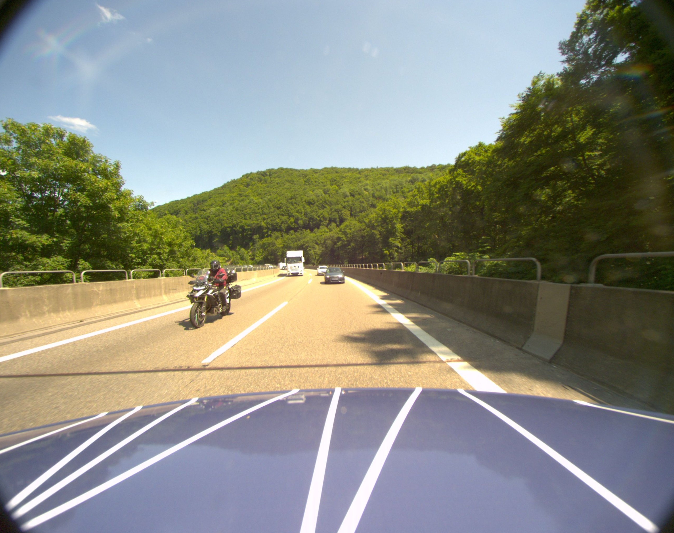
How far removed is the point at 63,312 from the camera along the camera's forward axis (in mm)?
7055

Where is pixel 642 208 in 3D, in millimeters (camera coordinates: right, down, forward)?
(15705, -2981, 12156)

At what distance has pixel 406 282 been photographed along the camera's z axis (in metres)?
10.6

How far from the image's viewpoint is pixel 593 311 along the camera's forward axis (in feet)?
9.73

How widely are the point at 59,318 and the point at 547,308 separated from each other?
1173 cm

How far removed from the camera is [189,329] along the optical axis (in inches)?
233

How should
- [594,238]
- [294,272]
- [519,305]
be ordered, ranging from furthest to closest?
1. [294,272]
2. [594,238]
3. [519,305]

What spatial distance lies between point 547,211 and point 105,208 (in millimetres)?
29094

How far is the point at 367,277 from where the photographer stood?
792 inches

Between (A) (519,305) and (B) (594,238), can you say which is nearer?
(A) (519,305)

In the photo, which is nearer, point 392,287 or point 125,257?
point 392,287

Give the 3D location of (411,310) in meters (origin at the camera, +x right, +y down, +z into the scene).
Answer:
(2.46, 1.44, 7.83)

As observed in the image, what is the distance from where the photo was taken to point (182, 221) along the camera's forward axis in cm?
2318

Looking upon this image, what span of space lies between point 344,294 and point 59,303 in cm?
1067

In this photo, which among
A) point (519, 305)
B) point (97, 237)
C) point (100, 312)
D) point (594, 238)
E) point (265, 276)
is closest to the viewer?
point (519, 305)

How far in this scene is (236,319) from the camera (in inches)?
303

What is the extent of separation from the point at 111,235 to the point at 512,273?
3463 cm

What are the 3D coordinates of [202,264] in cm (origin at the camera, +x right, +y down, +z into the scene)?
(-1507, -17, 2685)

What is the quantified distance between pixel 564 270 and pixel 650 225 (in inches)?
166

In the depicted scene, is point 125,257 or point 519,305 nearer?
point 519,305

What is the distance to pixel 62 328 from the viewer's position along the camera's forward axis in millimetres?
6884

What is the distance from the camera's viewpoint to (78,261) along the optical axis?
46.4ft

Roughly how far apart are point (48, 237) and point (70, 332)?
9.63 m
